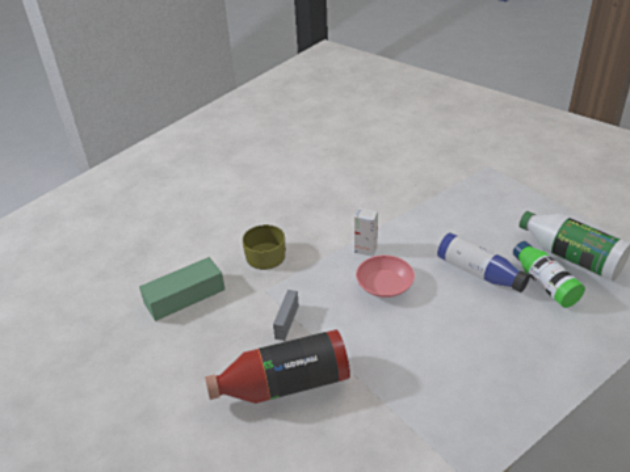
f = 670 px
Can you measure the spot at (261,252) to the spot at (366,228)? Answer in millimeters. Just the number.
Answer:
165
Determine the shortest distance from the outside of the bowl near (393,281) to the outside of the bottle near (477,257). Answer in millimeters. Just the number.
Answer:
52
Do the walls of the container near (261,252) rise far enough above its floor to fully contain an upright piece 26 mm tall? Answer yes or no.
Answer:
Yes
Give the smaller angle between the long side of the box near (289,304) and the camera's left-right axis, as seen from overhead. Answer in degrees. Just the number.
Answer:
75
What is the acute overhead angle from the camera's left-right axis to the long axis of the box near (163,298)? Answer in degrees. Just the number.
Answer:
32
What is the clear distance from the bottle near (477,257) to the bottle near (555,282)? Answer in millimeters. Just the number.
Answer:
8
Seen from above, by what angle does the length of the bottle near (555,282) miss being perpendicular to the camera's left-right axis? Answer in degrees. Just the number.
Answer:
23
